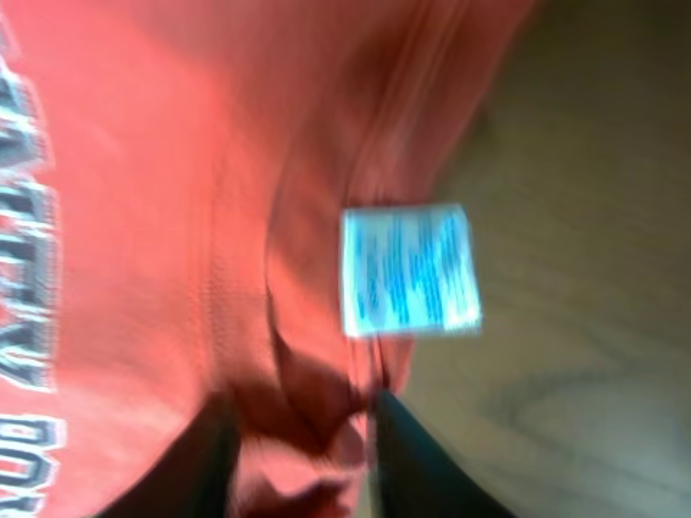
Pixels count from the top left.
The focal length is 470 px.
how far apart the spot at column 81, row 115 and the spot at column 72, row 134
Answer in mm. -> 5mm
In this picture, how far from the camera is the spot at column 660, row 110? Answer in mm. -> 172mm
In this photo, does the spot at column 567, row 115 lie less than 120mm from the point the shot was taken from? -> no
